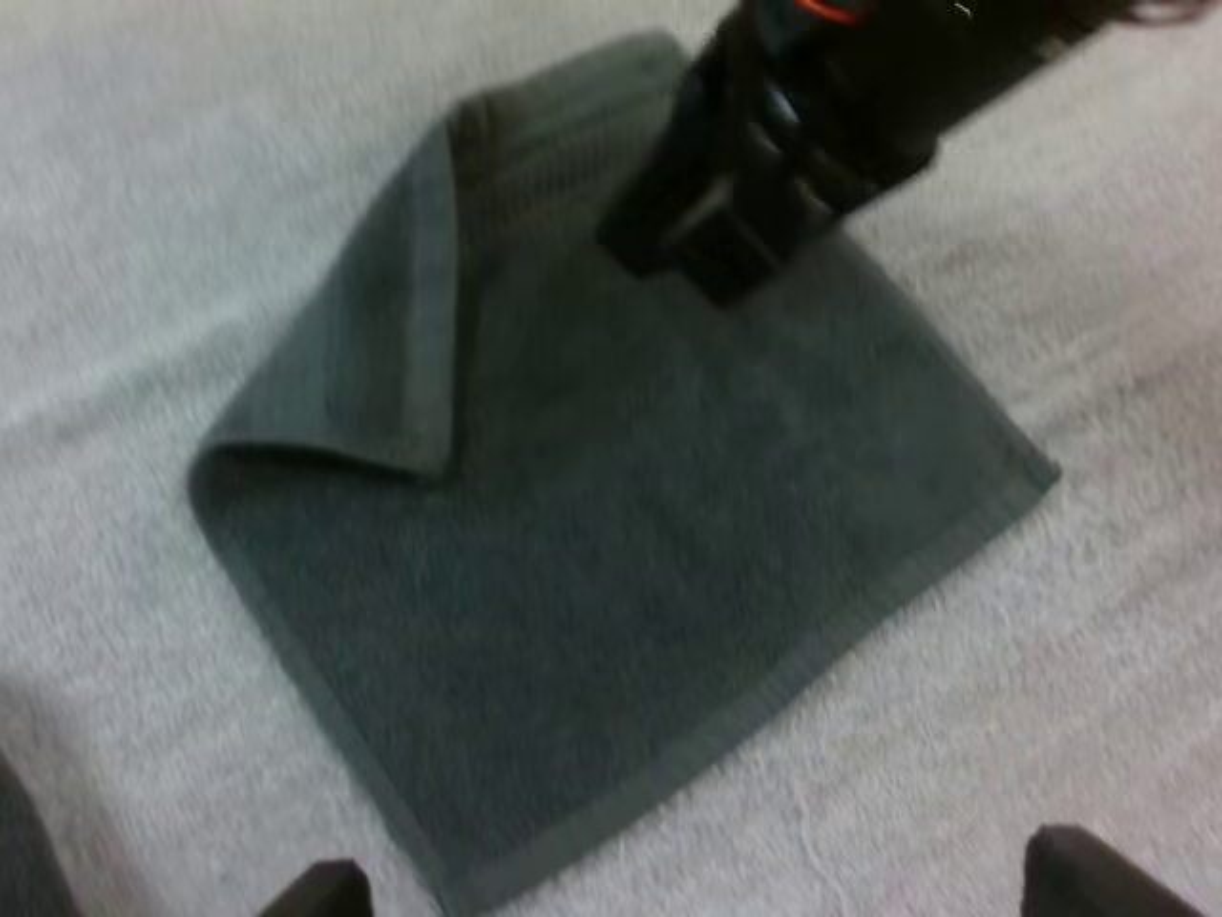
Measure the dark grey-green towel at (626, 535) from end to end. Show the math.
Actual span ≈ 20.7 cm
Opposite edges: (369, 214), (770, 714)
Apparent span = √((770 − 369)² + (714 − 214)²) = 641 px
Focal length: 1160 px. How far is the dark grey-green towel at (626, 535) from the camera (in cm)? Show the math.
Depth = focal length × actual span / apparent span = 1160 × 20.7 / 641 = 37.5 cm
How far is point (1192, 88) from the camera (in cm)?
48.3
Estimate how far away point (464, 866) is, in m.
0.305
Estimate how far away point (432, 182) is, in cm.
39.6
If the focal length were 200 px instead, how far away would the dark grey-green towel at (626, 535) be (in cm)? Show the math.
Depth = focal length × actual span / apparent span = 200 × 20.7 / 641 = 6.5 cm
